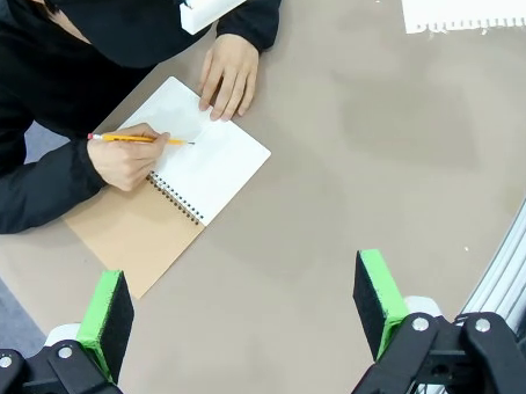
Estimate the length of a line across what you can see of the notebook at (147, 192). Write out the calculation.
Physical size ≈ 26.2 cm
Edge pixels: (94, 252), (213, 121)
Size in the image = √((213 − 94)² + (252 − 121)²) = 177 px
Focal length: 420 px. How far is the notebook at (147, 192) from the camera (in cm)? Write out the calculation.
Depth = focal length × physical size / size in the image = 420 × 26.2 / 177 = 62.2 cm
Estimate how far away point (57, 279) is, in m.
0.578
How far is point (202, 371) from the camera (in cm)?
49.9
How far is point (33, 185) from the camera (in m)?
0.571
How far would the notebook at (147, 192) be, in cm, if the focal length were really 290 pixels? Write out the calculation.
Depth = focal length × physical size / size in the image = 290 × 26.2 / 177 = 42.9 cm
